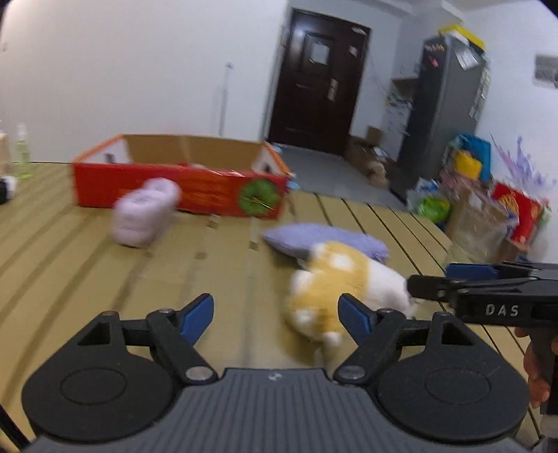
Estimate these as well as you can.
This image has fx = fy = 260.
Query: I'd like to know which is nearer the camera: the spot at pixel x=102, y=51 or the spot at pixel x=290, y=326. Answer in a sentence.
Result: It's the spot at pixel x=290, y=326.
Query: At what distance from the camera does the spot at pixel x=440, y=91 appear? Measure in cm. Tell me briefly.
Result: Around 167.5 cm.
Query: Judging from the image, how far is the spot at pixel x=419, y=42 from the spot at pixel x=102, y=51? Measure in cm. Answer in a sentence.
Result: It's about 340.0 cm.
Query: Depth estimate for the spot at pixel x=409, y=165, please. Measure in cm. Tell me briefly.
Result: About 224.0 cm from the camera.
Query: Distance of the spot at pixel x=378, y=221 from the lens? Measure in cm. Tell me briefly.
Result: Looks like 46.3 cm.
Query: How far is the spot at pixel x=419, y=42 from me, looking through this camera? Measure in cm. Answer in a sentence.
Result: Its depth is about 225.5 cm.
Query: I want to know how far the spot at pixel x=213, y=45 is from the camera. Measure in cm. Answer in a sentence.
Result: I'd say 120.0 cm.
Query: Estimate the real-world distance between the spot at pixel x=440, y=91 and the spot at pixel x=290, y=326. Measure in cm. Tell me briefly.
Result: 241.2 cm or so.
